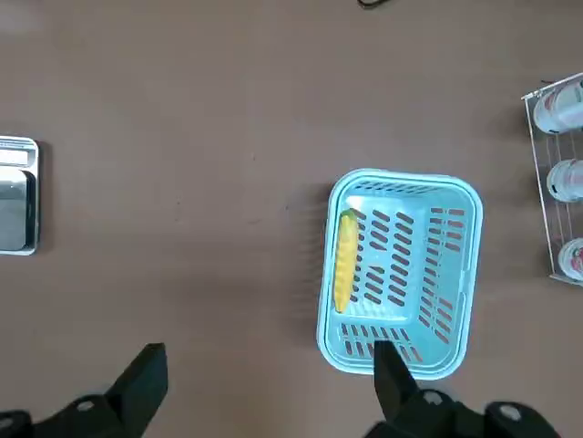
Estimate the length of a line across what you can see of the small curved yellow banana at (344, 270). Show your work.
True span ≈ 17.3 cm
Opposite edges: (341, 312), (350, 209)
Span in the image = √((350 - 341)² + (312 - 209)²) = 103 px
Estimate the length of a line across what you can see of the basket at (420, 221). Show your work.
True span ≈ 20.1 cm
Opposite edges: (323, 267), (475, 281)
Span in the image = √((475 - 323)² + (281 - 267)²) = 153 px
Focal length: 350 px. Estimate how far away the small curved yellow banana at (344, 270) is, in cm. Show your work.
Distance = focal length · true span / span in the image = 350 · 17.3 / 103 = 58.8 cm
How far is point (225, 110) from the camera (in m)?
0.613
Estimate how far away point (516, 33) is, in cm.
58.9
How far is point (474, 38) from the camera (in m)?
0.592
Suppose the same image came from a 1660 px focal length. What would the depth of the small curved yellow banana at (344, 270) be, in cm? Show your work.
Distance = focal length · true span / span in the image = 1660 · 17.3 / 103 = 278.8 cm
